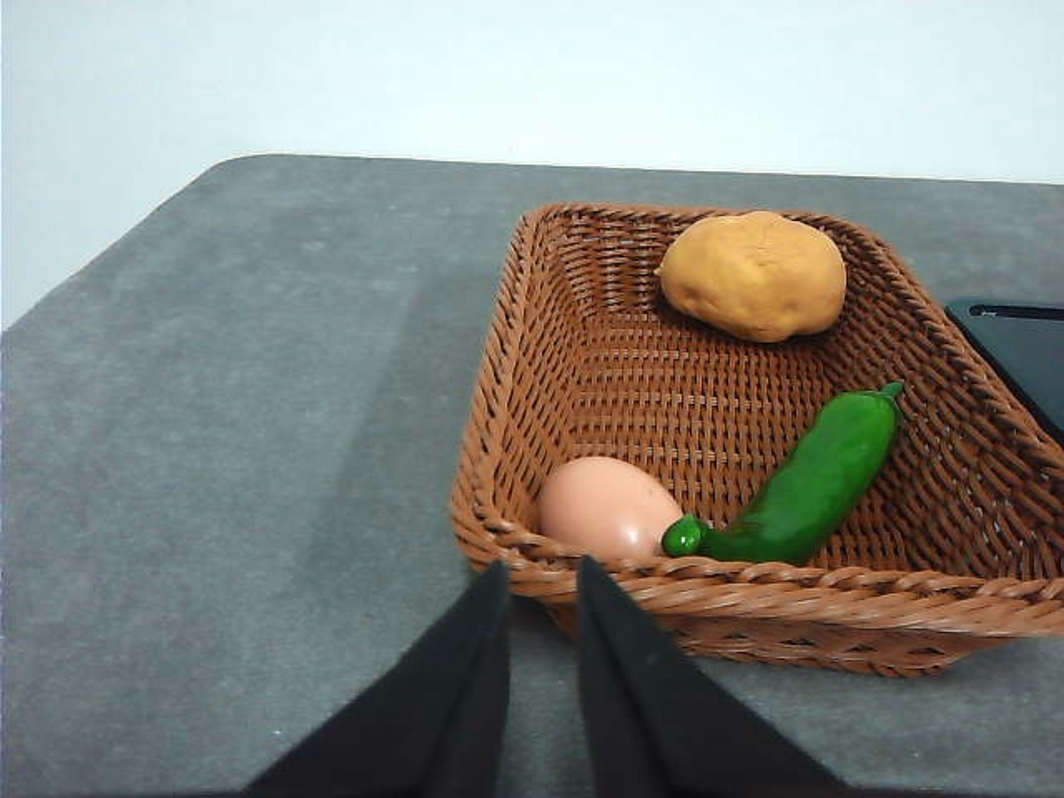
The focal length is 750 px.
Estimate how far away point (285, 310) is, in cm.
44.3
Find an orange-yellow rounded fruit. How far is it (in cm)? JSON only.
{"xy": [758, 275], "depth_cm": 37.0}
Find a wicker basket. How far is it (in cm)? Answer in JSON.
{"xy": [906, 599], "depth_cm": 19.5}
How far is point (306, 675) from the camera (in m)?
0.24
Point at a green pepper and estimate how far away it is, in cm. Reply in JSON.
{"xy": [795, 511], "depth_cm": 26.1}
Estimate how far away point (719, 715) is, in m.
0.08
